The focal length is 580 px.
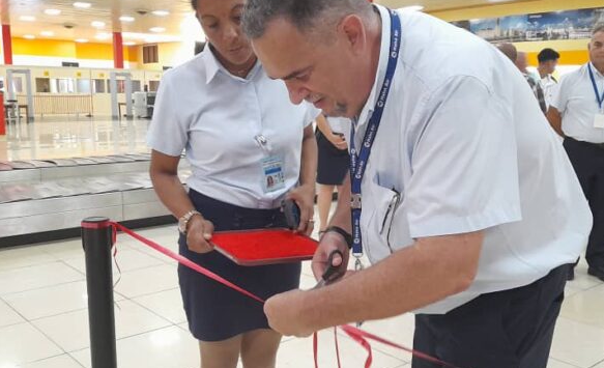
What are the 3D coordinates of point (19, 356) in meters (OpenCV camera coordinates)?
(-1.35, 0.82, 2.80)

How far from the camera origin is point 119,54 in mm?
26145

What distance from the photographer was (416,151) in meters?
0.87

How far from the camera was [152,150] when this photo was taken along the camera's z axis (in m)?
1.67

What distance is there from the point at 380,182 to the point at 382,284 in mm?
214

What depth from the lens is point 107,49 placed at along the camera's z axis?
3553cm

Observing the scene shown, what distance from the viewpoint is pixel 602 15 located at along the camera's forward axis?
16.0 m

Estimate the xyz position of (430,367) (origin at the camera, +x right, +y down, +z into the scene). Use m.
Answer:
(0.27, 0.38, 1.20)

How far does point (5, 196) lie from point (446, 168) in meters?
5.04

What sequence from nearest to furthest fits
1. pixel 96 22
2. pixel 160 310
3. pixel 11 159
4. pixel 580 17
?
pixel 160 310, pixel 11 159, pixel 580 17, pixel 96 22

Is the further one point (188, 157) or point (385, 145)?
point (188, 157)

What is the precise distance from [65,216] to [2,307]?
5.56 feet

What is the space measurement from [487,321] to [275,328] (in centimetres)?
38

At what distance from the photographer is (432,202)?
812 millimetres

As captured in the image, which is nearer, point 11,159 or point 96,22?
point 11,159

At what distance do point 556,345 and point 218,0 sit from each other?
2.48 m

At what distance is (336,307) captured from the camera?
2.92ft

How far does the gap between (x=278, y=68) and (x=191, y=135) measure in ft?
2.45

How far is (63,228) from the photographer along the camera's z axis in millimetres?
5061

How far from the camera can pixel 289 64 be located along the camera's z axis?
90 centimetres

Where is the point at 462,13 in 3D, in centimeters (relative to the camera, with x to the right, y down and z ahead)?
(541, -571, 1958)

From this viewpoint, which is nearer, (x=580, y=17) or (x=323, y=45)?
(x=323, y=45)

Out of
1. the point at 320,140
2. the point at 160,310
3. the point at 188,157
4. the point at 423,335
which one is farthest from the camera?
the point at 320,140
